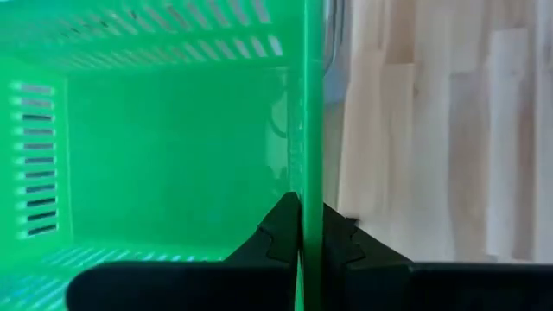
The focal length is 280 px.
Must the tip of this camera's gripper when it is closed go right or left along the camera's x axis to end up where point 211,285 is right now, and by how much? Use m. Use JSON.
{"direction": "left", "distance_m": 0.018}

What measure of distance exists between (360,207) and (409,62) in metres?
0.220

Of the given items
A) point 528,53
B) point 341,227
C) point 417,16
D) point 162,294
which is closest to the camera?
point 162,294

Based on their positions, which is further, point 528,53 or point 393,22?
point 393,22

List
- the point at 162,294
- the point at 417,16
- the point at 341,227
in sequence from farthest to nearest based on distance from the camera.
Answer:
the point at 417,16 → the point at 341,227 → the point at 162,294

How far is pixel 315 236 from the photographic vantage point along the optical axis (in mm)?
75

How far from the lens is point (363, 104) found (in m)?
0.420

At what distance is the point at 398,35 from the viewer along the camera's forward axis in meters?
0.408

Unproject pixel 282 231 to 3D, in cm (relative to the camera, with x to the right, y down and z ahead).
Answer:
(0.1, 1.9, 7.2)

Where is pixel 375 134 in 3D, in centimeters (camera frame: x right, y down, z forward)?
(14.1, -3.5, 40.8)

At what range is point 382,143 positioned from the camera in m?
0.403

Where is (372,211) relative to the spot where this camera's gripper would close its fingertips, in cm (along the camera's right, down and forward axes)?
(12.4, 5.7, 28.9)

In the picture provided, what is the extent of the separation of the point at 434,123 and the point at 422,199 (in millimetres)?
105

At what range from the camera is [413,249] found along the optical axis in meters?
0.371

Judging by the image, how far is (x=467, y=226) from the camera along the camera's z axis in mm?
346

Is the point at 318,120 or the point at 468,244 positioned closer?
the point at 318,120

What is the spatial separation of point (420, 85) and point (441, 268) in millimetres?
411

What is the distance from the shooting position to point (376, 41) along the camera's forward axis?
16.60 inches

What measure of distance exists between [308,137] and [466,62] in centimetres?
39.2

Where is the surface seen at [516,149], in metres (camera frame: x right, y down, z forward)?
(0.286, -0.011, 0.333)

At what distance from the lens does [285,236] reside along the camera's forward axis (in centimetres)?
7.0

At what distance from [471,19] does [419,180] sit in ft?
0.736

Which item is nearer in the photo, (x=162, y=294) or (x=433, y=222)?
(x=162, y=294)

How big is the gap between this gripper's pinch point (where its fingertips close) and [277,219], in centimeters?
3.1

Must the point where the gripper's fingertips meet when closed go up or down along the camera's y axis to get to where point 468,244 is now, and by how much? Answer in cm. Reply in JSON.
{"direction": "down", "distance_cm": 8.8}

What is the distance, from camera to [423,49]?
15.38 inches

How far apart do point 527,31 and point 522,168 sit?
0.168 metres
